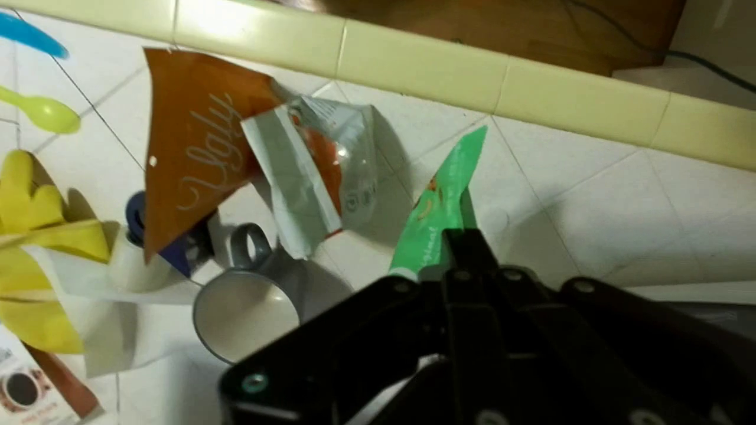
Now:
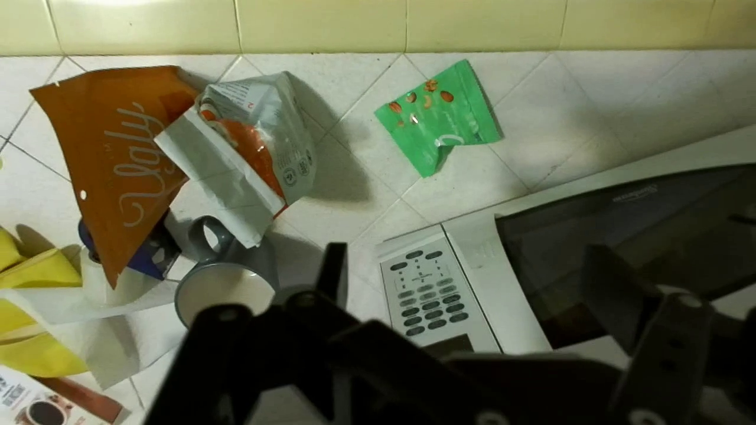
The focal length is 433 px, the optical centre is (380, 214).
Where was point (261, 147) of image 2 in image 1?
[336, 162]
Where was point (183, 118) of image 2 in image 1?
[273, 114]
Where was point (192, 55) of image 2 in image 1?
[288, 70]
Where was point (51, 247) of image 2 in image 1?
[93, 217]
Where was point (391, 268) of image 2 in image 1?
hidden
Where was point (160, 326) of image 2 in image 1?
[167, 327]
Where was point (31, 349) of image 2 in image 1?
[35, 315]
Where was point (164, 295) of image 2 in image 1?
[183, 295]
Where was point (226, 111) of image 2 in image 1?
[310, 122]
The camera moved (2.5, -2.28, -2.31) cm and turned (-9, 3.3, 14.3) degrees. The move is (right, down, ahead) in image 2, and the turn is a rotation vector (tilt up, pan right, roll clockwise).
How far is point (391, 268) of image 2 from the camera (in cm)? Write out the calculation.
Match in image 1: hidden, so can't triangulate
Depth by eye ≈ 45.6 cm
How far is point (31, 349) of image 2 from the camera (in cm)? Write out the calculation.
Match in image 1: (35, 315)
Lens distortion: small
Without the rotation = (35, 315) rotated by (9, -3.3, -14.3) degrees = (36, 334)
Disparity in y = 334 - 349 = -15 px
Pixels from centre = 334 - 214 = 120 px
Depth = (focal length * move down - pixels from centre * move ahead) / disparity = (433 * (-2.28) - 120 * (-2.31)) / (-15) = (-987.24 - (-277.2)) / (-15) = -710.04 / (-15) = 47.3 cm
